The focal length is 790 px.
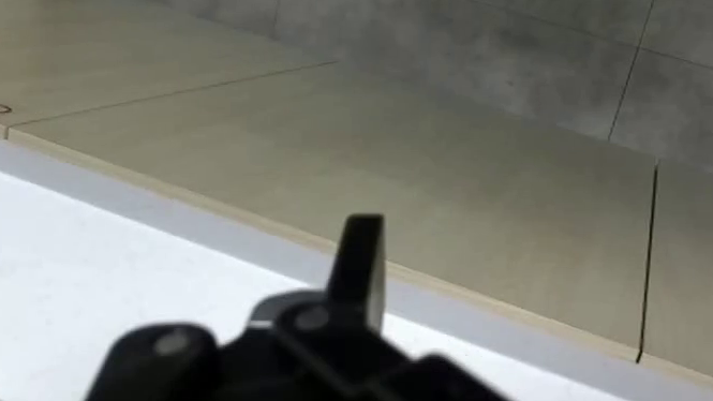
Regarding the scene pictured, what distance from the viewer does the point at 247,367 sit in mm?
116

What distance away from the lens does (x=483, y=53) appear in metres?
1.348

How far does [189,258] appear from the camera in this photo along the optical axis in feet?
1.532

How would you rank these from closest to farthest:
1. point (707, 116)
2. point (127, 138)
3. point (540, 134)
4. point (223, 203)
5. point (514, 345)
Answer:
point (514, 345) → point (223, 203) → point (127, 138) → point (540, 134) → point (707, 116)

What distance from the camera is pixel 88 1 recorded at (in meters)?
1.201

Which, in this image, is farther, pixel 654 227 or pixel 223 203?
pixel 654 227

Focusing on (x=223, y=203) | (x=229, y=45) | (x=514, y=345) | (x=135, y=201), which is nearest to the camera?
(x=514, y=345)

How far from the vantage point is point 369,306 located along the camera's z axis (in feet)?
0.425

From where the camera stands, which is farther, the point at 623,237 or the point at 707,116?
the point at 707,116

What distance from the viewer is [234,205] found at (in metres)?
0.559

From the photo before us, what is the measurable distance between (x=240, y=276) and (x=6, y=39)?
554 millimetres

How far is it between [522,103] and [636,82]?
196 mm

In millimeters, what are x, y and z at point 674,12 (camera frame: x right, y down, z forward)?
(517, -306, 1217)

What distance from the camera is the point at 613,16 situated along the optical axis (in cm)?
125.3

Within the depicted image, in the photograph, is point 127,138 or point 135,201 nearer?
point 135,201

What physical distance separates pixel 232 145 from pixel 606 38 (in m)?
0.808

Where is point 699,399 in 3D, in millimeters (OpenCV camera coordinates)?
(176, 103, 392)

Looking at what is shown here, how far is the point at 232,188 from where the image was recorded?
1.946ft

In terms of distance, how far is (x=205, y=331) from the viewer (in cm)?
11.8

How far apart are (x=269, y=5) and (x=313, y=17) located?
0.090m

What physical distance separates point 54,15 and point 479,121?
1.856ft

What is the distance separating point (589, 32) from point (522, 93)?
154mm

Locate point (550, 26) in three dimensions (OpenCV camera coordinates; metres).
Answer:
(0.329, -0.296, 1.295)
